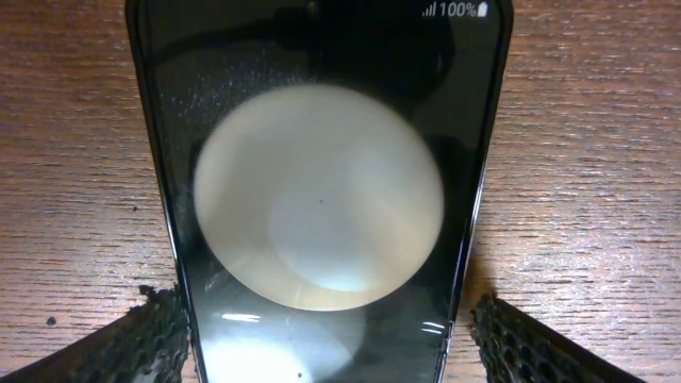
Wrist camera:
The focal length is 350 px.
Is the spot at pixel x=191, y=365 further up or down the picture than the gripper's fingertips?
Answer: Down.
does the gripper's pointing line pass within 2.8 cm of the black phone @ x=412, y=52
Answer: Nope.
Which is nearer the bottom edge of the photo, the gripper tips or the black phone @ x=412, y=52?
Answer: The gripper tips.
